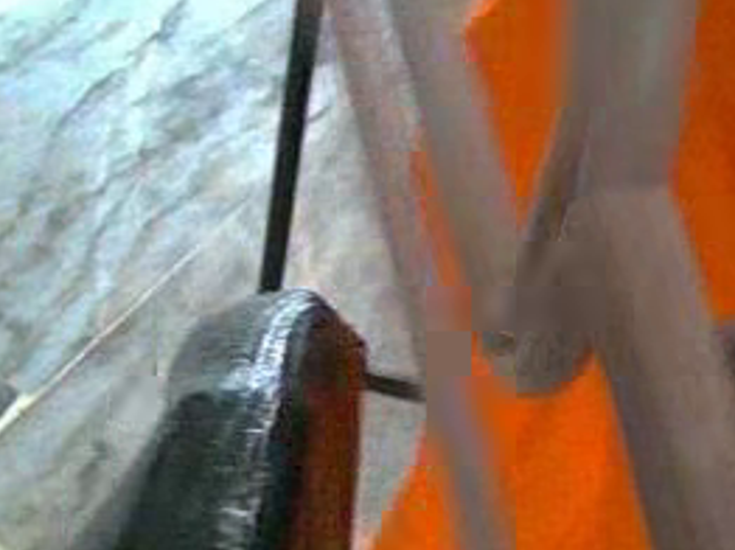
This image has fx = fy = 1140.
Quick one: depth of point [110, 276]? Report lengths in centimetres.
96.0
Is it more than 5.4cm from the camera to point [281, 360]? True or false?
true
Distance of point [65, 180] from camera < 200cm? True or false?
true
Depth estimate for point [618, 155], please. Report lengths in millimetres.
83
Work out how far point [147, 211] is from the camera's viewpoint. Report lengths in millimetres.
997
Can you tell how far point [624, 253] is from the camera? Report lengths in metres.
0.082
